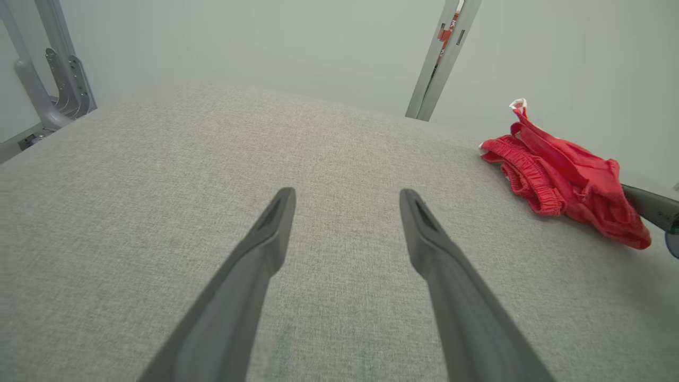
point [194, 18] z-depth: 0.638 m
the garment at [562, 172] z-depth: 0.272 m
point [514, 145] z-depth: 0.314 m
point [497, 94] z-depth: 0.710 m
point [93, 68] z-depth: 0.728 m
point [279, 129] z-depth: 0.319 m
